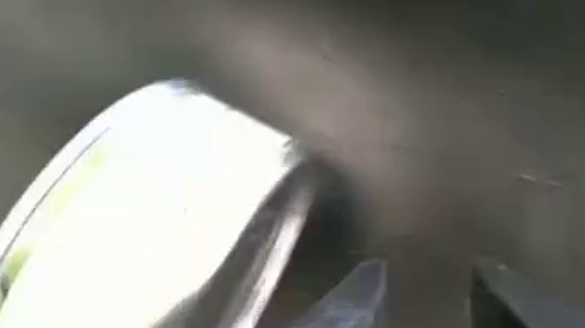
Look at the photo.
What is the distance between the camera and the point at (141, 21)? 18.9 cm.
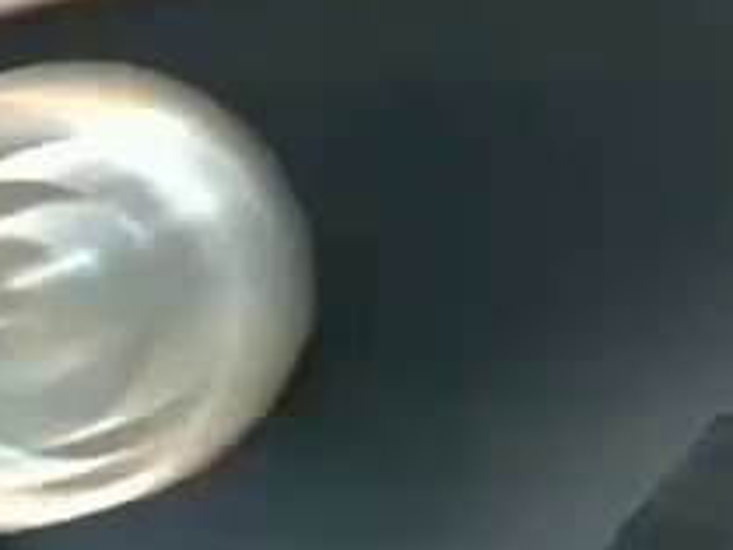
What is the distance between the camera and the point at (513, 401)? 29.2 cm.
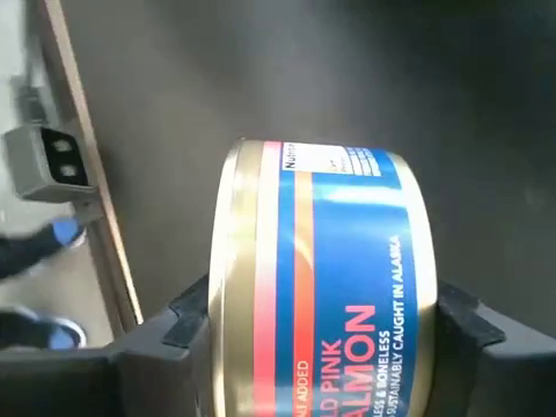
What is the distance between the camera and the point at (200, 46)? 27.9 cm.
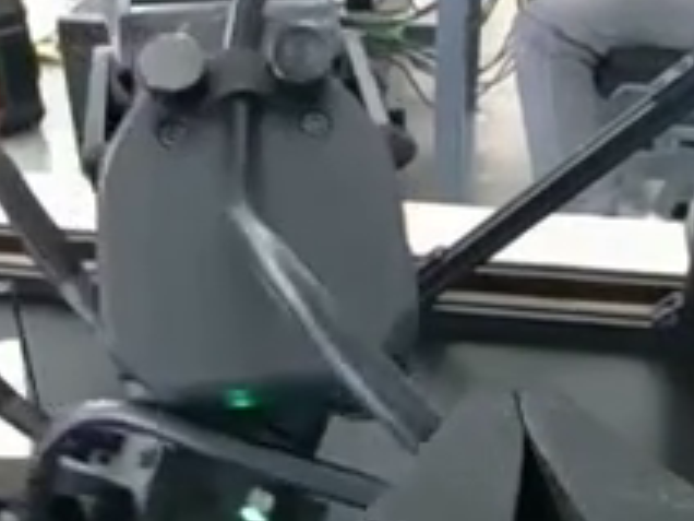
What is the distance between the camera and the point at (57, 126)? 302.1 cm.
